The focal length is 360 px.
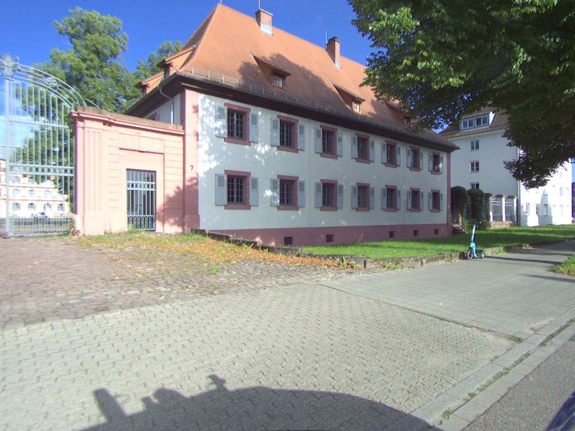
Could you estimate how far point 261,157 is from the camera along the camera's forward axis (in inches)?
691

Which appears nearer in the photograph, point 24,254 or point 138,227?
point 24,254

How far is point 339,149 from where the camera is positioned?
21.0 meters

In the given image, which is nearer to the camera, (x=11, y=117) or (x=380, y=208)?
(x=11, y=117)

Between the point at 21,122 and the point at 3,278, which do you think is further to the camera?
the point at 21,122

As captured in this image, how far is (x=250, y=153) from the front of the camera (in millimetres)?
17188

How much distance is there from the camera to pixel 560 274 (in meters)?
8.58

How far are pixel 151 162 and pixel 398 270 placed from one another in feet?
35.0

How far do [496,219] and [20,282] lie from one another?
3896 cm

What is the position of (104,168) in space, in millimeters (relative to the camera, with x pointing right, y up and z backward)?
(-6726, 1655, -13380)

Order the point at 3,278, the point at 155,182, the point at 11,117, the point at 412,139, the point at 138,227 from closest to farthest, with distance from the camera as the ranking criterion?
the point at 3,278 < the point at 11,117 < the point at 155,182 < the point at 138,227 < the point at 412,139

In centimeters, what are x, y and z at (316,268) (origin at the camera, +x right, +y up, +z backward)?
(70, -123, -857)

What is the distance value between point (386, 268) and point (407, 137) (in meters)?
18.2

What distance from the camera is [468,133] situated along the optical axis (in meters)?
44.7

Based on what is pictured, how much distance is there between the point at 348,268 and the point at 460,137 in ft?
145

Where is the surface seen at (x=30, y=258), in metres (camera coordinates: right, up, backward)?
(-6.12, -0.98, -8.80)

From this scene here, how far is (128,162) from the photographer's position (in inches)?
555

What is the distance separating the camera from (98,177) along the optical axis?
43.4 ft

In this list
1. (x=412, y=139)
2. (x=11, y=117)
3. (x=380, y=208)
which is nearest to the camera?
(x=11, y=117)

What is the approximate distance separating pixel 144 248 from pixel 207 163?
5.77 meters

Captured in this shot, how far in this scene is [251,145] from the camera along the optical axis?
17203 mm

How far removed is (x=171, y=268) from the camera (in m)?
8.22

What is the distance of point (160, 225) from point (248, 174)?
4634 millimetres
